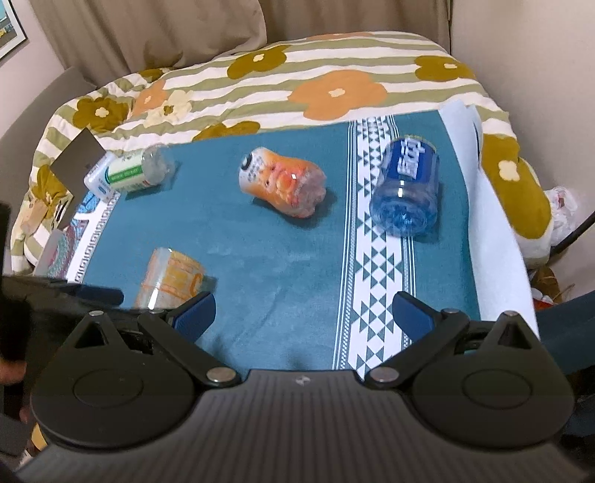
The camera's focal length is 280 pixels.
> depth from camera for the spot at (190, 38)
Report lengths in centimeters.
113.0
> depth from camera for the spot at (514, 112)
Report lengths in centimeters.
65.1
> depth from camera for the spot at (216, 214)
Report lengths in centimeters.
33.9
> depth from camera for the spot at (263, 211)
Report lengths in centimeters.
32.5
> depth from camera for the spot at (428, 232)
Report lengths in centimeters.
26.4
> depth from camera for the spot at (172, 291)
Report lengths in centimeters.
23.4
